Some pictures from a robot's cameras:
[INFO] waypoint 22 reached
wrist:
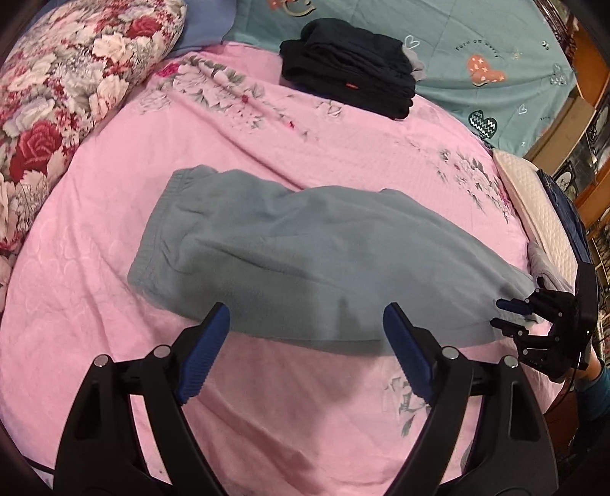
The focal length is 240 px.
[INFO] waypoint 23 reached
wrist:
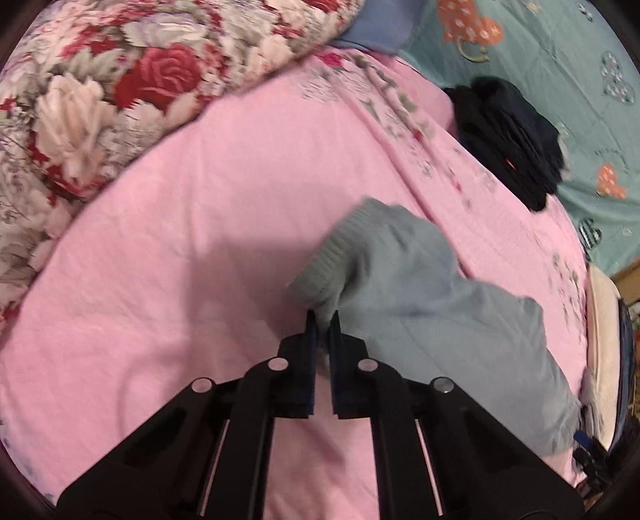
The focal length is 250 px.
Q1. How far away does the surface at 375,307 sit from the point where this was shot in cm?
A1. 14.6 cm

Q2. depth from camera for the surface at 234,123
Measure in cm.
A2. 20.4 cm

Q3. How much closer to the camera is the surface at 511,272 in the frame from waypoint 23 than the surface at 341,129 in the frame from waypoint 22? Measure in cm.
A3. 7.9 cm

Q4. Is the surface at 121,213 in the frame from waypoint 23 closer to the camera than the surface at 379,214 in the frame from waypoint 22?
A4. Yep

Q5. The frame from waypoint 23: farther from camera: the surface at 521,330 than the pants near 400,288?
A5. Yep

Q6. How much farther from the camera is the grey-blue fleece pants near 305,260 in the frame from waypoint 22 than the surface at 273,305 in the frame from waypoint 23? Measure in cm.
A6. 4.7 cm

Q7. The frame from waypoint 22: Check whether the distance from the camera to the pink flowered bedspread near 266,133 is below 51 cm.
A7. Yep

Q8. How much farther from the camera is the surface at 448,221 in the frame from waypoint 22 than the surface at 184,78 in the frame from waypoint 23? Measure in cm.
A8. 15.3 cm

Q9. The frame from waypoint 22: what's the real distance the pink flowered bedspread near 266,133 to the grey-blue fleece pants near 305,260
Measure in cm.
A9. 18.7 cm

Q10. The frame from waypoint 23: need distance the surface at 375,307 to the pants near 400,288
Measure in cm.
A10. 2.3 cm

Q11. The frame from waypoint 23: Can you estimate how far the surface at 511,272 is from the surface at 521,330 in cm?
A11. 9.4 cm

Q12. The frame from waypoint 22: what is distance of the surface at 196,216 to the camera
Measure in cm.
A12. 17.4 cm

